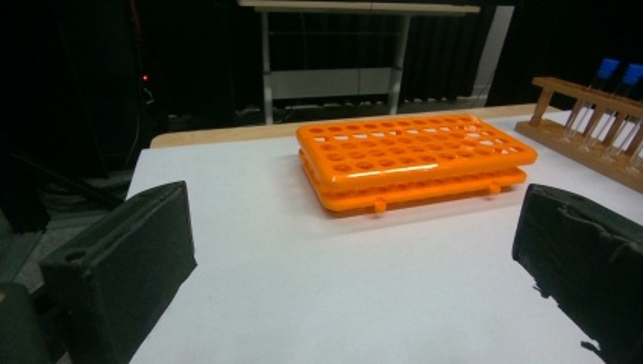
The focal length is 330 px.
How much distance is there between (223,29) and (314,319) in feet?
5.132

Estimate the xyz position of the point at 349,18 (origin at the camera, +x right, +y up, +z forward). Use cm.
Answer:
(17.1, 100.2, 200.9)

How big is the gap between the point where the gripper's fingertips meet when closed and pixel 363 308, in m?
0.147

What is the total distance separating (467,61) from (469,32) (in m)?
0.217

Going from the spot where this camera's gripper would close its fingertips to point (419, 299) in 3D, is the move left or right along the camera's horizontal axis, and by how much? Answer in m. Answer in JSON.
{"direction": "right", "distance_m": 0.063}

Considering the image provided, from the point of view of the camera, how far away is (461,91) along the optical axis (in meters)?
2.667

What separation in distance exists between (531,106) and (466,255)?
0.586 meters

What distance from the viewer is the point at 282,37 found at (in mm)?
1907

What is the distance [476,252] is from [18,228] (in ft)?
4.867

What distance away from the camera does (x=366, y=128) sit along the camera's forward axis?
1.310 ft

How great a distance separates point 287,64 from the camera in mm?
2000

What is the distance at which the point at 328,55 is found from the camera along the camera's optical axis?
2.072 meters

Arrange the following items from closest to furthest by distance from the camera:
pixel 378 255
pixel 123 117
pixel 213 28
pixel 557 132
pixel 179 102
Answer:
pixel 378 255
pixel 557 132
pixel 123 117
pixel 213 28
pixel 179 102

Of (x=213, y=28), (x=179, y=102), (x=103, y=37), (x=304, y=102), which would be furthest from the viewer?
(x=304, y=102)

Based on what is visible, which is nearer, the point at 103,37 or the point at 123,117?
the point at 103,37

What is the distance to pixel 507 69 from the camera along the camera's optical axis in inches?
57.23

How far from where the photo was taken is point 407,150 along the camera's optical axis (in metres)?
0.346

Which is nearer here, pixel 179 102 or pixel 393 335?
pixel 393 335

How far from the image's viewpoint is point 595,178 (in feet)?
1.342

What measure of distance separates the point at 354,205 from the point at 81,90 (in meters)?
1.298

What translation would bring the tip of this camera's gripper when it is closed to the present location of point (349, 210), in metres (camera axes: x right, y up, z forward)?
(0.019, -0.020, 0.221)

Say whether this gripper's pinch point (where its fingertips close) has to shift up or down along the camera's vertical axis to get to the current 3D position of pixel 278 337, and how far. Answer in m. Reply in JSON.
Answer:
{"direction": "down", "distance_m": 0.093}

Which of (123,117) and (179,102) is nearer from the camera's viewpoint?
(123,117)

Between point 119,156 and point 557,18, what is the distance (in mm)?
1797

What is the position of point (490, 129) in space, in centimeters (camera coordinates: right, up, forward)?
(20.9, 6.6, 40.6)

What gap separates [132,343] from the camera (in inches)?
2.54

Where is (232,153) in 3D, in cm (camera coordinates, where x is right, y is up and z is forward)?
(-11.5, 3.7, 42.7)
